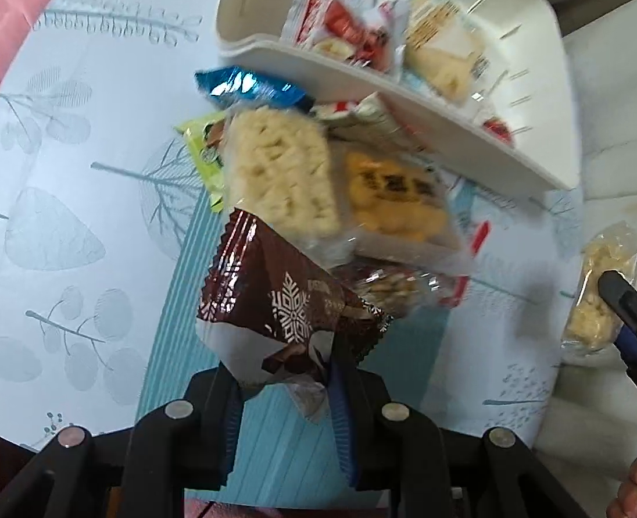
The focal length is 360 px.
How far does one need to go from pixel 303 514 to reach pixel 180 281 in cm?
25.6

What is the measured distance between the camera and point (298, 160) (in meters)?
0.196

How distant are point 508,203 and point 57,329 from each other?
43.2 cm

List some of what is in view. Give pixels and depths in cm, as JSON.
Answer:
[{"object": "rice cracker pack", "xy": [279, 174], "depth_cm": 19.0}, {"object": "blue wrapper", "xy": [248, 87], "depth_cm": 20.5}, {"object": "round table", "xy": [62, 185], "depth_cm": 20.7}, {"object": "brown snack packet", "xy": [283, 314], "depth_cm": 10.2}, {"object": "orange cracker pack", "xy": [393, 203], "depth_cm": 23.1}]

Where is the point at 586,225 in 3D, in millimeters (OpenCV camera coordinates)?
(377, -45, 396)

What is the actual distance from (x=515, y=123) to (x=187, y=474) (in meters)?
0.425

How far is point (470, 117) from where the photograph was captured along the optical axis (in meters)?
0.314

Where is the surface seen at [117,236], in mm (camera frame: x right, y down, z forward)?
(-140, -15, 222)

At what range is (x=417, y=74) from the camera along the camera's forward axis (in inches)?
11.47

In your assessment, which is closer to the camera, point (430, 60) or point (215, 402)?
point (215, 402)

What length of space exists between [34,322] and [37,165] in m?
0.118

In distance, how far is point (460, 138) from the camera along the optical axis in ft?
0.787

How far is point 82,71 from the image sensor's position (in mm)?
209

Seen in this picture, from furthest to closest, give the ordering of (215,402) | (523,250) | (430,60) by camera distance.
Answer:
(523,250), (430,60), (215,402)

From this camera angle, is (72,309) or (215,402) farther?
(72,309)

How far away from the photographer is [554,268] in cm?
37.6

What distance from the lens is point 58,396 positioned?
202 millimetres

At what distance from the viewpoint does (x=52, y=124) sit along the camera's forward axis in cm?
20.2
